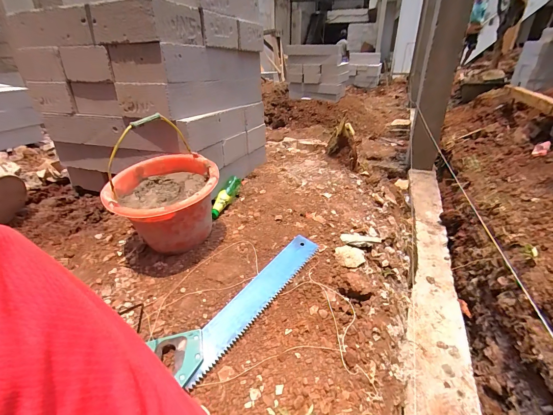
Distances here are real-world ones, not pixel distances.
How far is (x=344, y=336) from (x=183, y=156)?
25.32 inches

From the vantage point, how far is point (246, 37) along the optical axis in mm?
1127

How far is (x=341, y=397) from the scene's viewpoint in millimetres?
522

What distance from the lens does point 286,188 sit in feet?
3.580

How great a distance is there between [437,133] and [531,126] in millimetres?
499

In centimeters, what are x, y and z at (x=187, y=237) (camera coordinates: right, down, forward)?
(-23.1, 7.7, 74.3)

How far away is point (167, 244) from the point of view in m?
0.768

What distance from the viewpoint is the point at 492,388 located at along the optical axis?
855mm

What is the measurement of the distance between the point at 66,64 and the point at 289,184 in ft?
2.708

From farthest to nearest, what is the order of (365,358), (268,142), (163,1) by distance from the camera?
(268,142) → (163,1) → (365,358)

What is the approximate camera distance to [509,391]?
2.637 feet

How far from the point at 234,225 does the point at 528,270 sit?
0.874 meters

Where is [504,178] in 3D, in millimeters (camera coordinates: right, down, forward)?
(1059, -136, 1337)

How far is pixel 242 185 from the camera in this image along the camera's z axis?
1.188 meters

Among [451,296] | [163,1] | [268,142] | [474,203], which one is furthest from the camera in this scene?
[268,142]

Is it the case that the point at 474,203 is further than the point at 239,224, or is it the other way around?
the point at 474,203

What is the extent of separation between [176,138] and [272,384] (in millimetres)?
683

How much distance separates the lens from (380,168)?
2196mm

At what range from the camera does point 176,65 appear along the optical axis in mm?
816

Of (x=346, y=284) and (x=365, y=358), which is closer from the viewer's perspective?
(x=365, y=358)

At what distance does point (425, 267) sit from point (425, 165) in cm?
122.7

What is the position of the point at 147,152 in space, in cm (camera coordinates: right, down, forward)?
(-41.2, -17.4, 91.7)

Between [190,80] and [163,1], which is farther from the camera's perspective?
[190,80]
